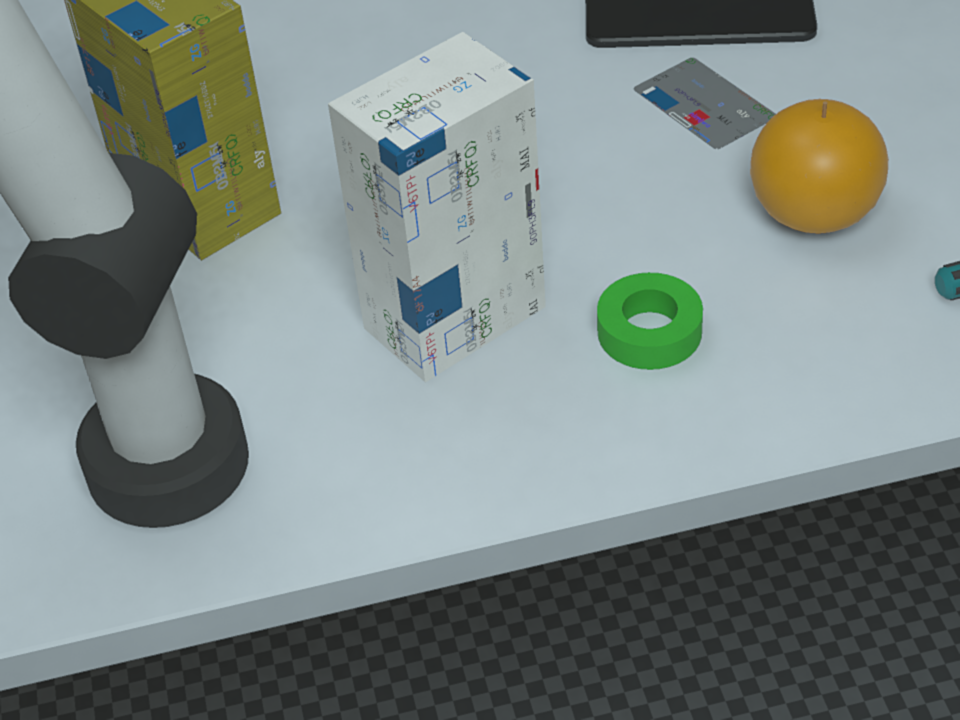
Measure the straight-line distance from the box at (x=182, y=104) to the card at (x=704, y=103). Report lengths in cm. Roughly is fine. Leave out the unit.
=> 36
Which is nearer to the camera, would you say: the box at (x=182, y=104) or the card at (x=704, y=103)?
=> box
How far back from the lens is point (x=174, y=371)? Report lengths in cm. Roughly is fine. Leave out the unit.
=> 88
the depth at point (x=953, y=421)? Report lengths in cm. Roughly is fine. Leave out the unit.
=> 94
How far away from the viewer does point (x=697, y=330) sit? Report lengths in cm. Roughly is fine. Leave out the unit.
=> 98
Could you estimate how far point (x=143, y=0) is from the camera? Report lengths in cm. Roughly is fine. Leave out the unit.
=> 99
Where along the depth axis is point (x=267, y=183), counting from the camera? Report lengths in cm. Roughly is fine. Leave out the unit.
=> 107
